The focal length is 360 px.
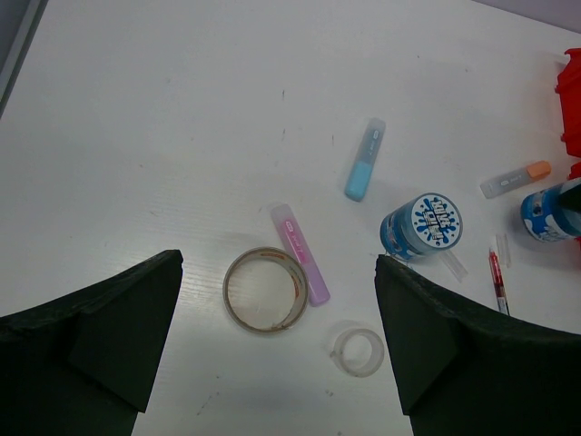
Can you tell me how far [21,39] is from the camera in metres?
0.404

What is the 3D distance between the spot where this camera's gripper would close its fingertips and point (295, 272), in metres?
0.232

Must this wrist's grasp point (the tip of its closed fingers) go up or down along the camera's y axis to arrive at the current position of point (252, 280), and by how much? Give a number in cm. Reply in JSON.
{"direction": "down", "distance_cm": 4.7}

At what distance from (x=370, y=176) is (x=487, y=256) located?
0.616 feet

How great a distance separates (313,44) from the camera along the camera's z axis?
489 mm

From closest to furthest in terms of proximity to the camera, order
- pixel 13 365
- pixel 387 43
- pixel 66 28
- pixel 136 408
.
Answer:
pixel 13 365 → pixel 136 408 → pixel 66 28 → pixel 387 43

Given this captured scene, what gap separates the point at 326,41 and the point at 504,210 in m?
0.340

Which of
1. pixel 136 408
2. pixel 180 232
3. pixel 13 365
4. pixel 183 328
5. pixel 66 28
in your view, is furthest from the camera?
pixel 66 28

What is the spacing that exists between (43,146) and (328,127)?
32.6 cm

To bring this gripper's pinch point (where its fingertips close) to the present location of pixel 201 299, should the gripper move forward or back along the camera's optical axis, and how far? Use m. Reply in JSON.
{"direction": "forward", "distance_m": 0.222}

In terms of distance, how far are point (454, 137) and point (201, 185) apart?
0.354 metres

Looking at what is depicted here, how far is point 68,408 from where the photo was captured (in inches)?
3.02

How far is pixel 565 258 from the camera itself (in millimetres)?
487

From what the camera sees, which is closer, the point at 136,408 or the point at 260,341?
the point at 136,408

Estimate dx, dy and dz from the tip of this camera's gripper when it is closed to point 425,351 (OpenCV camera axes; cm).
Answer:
(4.1, 1.7, -5.7)

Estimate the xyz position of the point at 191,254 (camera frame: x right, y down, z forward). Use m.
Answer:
(-0.106, 0.036, 0.381)

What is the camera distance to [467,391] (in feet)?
0.233

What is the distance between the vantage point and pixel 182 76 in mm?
433

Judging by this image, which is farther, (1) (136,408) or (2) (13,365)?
(1) (136,408)

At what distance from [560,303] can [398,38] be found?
432mm

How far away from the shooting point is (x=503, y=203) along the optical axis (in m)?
0.489

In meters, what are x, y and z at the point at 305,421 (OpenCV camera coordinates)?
(0.015, 0.205, 0.362)

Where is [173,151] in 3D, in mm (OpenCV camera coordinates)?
(-133, -80, 407)

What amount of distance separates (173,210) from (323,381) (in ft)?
0.801

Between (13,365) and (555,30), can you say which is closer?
(13,365)

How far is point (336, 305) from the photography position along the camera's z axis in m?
0.401

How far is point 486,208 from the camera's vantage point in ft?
1.577
